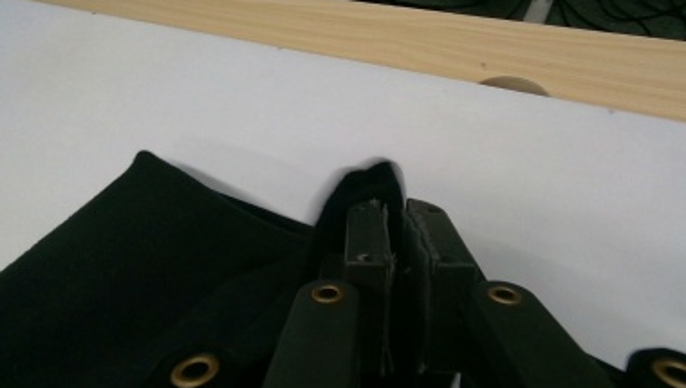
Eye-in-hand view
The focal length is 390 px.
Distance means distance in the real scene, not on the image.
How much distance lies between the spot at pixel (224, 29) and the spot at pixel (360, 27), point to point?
approx. 11.9 centimeters
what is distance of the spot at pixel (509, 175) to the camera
approx. 17.4 centimeters
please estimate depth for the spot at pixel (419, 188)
approx. 18.0 centimeters
